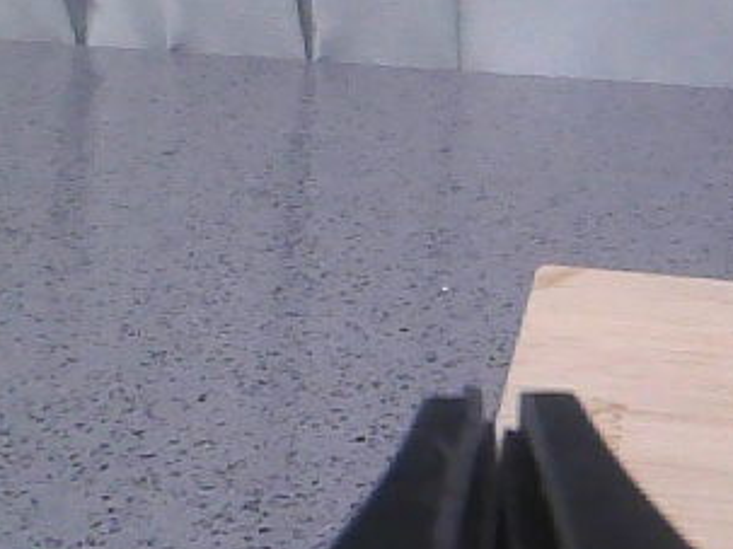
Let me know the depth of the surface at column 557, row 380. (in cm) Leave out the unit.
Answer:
30.7
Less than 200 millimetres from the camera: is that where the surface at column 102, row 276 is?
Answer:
no
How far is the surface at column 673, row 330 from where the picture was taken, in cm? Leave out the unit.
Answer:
33.3
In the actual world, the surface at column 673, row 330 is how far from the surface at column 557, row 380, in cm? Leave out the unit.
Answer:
4.8
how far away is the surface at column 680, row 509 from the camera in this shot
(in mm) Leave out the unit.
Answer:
256
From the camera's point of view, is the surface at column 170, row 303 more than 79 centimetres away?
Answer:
no
